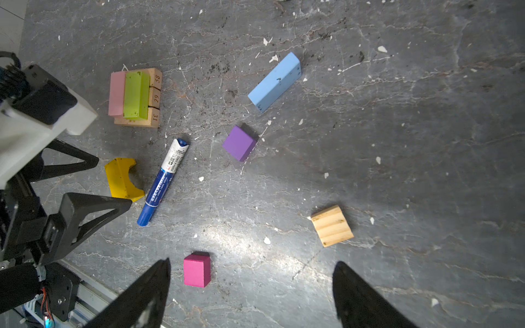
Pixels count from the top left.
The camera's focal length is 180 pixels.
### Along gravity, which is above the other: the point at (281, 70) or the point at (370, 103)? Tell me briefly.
The point at (281, 70) is higher.

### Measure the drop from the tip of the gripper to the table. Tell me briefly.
I'd estimate 121 millimetres.

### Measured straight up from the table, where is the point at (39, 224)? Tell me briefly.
It's 115 millimetres up.

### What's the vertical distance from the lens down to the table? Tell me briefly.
The camera is at 213 millimetres.

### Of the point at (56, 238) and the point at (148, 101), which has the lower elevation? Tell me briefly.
It's the point at (148, 101).

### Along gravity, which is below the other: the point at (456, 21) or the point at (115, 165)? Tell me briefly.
The point at (456, 21) is lower.

